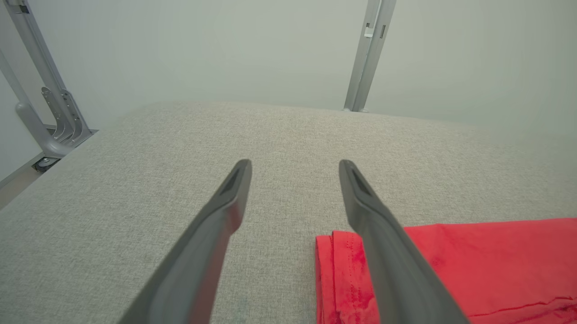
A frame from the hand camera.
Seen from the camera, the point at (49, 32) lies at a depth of 631 mm.
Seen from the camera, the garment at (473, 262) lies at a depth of 192 mm.
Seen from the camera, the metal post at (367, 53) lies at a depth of 642 mm.
